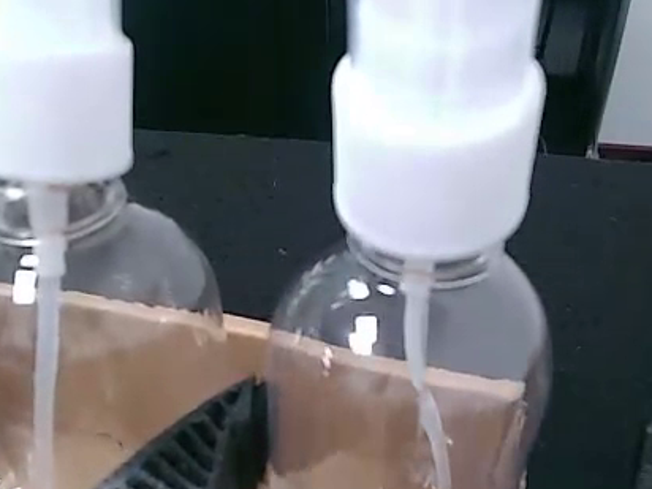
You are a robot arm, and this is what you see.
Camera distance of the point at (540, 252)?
24.3cm
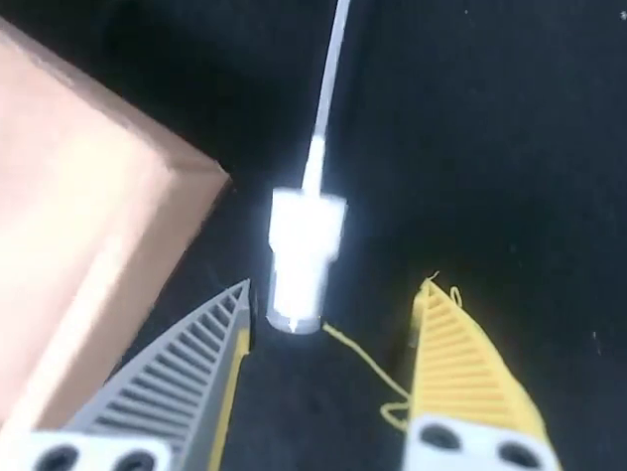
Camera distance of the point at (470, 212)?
14.8cm
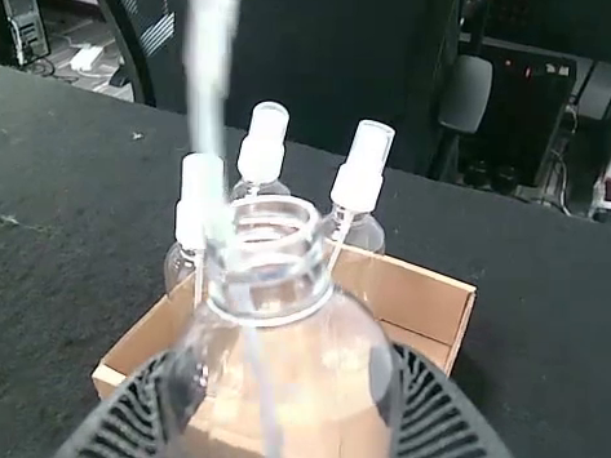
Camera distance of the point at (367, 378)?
10.7cm
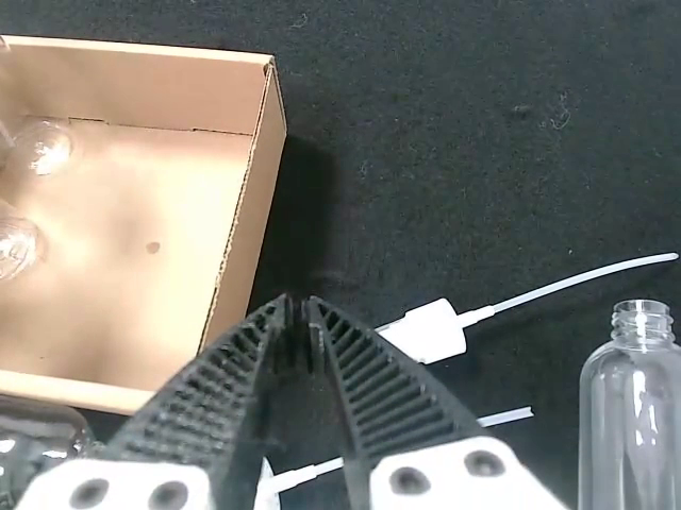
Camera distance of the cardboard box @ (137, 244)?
23.4cm
